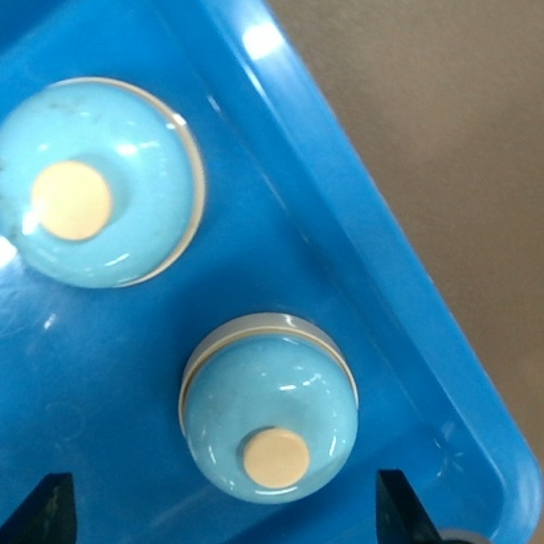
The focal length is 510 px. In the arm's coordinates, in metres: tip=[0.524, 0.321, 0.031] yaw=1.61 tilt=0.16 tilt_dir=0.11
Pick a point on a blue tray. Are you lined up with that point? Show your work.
Blue tray: pixel (7, 385)
Where the gripper would land: (224, 481)
Offset right in the picture ≈ -0.080 m
Offset up in the picture ≈ 0.020 m
Picture right, in the arm's axes = (cos(yaw), sin(yaw)) = (cos(1.61), sin(1.61)) = (-0.039, 0.999)
Picture up, in the arm's axes = (-sin(yaw), cos(yaw)) = (-0.999, -0.039)
Move = offset right × picture right + offset up × picture up = -0.080 × (-0.039, 0.999) + 0.020 × (-0.999, -0.039) = (-0.017, -0.081) m
Goal = tip + move = (0.524, 0.321) + (-0.017, -0.081) = (0.507, 0.240) m
Distance to move = √((-0.017)² + (-0.081)²) = 0.083 m
Lined up (within 0.02 m)? 0.083 ≥ 0.02, so no
